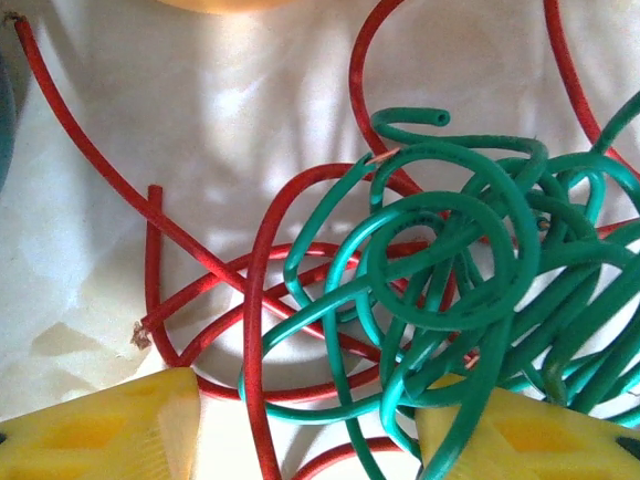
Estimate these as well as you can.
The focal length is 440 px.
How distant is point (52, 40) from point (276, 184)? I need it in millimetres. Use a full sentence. The estimated distance from point (52, 40) to point (276, 184) is 66 millimetres.
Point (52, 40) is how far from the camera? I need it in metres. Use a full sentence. Along the camera's viewing axis, point (52, 40) is 0.103 metres out.
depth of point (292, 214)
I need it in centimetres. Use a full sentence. Point (292, 214) is at a depth of 10.6 centimetres.
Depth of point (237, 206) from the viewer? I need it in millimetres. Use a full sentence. Seen from the camera, point (237, 206) lies at a depth of 105 millimetres.
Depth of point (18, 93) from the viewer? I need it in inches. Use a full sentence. Point (18, 93) is at a depth of 4.0 inches.
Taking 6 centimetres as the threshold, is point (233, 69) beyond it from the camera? yes
